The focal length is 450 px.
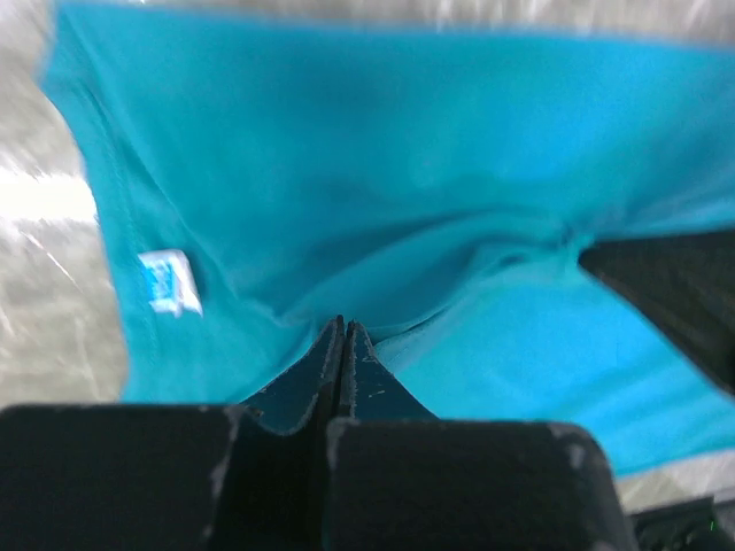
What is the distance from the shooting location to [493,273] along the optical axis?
237mm

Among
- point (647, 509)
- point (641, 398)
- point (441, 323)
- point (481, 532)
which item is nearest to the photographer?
point (481, 532)

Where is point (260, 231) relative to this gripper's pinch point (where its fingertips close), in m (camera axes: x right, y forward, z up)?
(-0.040, 0.044, 0.038)

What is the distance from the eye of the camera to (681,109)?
9.16 inches

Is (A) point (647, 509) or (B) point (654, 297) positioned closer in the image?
(B) point (654, 297)

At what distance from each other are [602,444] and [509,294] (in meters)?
0.21

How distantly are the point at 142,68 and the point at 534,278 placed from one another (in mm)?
213

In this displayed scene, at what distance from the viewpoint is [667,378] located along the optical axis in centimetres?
35.9

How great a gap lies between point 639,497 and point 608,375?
0.21 m

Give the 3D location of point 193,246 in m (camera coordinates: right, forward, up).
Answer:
(-0.072, 0.187, 0.013)

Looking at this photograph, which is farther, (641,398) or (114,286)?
(641,398)

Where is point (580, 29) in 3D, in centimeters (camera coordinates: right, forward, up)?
(9.7, 20.1, 11.2)

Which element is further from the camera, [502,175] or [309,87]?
[502,175]

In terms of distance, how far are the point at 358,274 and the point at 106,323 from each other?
0.11 m

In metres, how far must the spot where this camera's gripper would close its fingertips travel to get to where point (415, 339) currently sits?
0.10

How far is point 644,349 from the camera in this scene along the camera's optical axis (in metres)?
0.33

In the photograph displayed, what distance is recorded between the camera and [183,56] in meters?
0.16

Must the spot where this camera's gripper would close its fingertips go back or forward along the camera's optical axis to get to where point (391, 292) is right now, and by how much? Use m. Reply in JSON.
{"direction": "forward", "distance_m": 0.075}

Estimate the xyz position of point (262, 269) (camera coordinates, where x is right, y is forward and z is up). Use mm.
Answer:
(-46, 200, 4)

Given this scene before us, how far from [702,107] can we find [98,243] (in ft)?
0.98

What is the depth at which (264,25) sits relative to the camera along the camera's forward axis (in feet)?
0.53

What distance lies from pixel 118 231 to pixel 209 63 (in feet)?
0.24

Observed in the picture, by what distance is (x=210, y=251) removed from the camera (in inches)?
7.45

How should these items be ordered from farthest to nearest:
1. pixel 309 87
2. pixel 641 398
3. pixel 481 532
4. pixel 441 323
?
pixel 641 398 > pixel 441 323 > pixel 309 87 > pixel 481 532

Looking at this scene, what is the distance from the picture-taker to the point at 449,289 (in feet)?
0.76

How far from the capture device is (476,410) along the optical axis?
0.973 feet

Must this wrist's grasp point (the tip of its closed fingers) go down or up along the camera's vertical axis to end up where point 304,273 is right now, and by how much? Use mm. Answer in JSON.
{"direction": "up", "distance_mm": 20}
